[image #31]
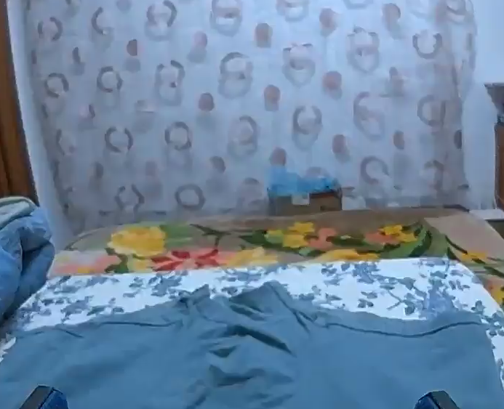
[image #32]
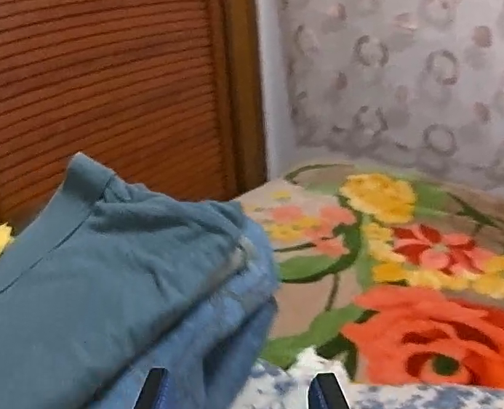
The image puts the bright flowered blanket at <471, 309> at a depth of seventy-seven centimetres.
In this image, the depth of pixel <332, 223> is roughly one hundred six centimetres.
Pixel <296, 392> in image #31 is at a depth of thirty centimetres.
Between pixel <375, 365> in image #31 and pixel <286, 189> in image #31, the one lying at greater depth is pixel <286, 189> in image #31.
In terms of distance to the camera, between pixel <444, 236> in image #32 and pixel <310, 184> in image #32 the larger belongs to pixel <310, 184> in image #32.
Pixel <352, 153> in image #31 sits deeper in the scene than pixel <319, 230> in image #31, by seventy-two centimetres.
